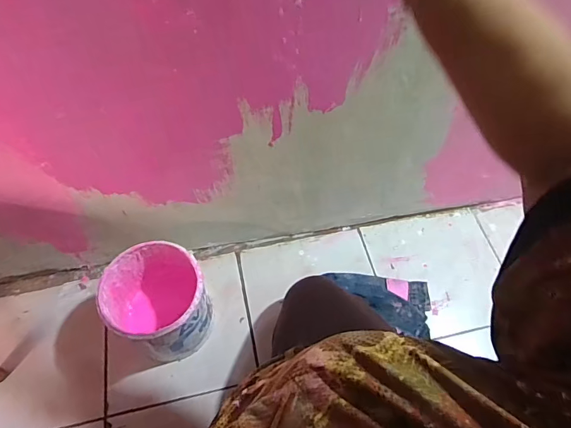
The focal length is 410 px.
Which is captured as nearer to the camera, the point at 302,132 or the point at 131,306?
the point at 302,132

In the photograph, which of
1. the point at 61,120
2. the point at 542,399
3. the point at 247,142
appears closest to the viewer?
the point at 542,399

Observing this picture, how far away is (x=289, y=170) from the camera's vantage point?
0.769 m

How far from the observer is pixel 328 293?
2.374ft

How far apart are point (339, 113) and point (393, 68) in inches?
4.18

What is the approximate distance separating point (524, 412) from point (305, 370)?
157 millimetres

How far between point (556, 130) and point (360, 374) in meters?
0.219

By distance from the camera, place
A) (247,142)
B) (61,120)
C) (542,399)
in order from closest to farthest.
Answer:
(542,399) < (61,120) < (247,142)

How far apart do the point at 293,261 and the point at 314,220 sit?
0.106m

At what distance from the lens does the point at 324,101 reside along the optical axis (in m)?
0.625

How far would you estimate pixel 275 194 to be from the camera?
2.734ft

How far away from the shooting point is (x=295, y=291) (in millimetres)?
772

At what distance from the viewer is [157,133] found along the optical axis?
62.5 centimetres

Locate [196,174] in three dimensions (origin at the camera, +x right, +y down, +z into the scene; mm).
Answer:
(-157, -69, 715)

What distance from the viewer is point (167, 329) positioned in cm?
67.9

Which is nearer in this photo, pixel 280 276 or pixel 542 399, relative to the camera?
pixel 542 399

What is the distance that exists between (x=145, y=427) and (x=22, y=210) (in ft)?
1.508

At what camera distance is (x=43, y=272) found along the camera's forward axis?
0.901m

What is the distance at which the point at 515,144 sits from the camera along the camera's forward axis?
0.314 meters

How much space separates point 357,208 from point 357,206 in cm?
1.1

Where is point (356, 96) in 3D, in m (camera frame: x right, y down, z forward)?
(0.110, -0.181, 0.628)

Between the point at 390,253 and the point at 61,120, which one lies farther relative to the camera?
the point at 390,253

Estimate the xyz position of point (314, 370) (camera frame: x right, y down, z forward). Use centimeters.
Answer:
(2.3, 12.4, 32.2)
